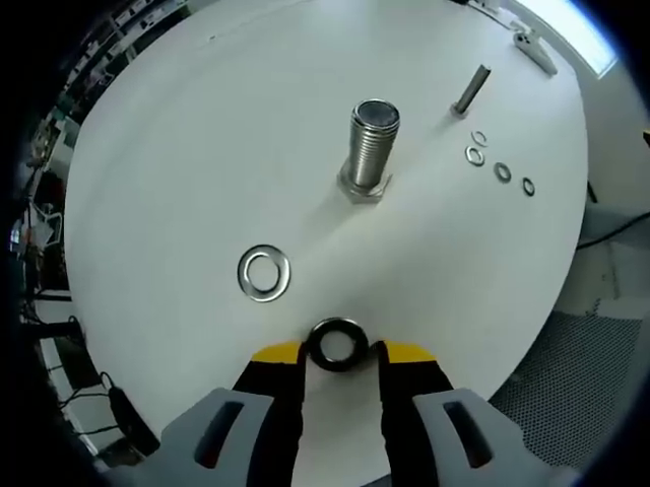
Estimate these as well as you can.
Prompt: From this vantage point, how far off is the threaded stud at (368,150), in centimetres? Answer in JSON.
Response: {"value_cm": 8.5}

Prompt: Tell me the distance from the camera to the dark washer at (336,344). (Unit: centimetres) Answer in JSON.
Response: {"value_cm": 12.2}

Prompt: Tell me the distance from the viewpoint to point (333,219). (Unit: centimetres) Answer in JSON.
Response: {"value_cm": 13.2}

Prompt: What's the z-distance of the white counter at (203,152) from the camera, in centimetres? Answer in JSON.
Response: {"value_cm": 14.1}

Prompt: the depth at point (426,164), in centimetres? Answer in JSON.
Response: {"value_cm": 13.6}

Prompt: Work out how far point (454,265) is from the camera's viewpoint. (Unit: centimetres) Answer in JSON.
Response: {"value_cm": 12.7}

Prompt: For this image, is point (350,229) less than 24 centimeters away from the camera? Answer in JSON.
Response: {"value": true}

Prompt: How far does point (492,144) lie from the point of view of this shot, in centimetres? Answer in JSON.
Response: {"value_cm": 13.9}

